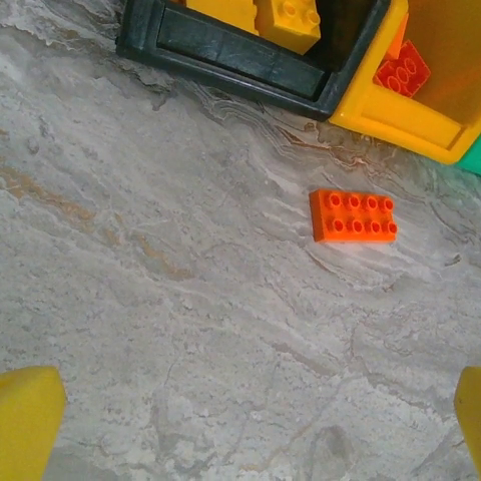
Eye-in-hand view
(1) How wide is the orange lego located at 345,215, for grasping purposes?
Solution: Around 3.1 cm across.
(2) The yellow brick located at 287,22 and the orange lego located at 345,215: which is further from the camera?
Solution: My answer is the orange lego.
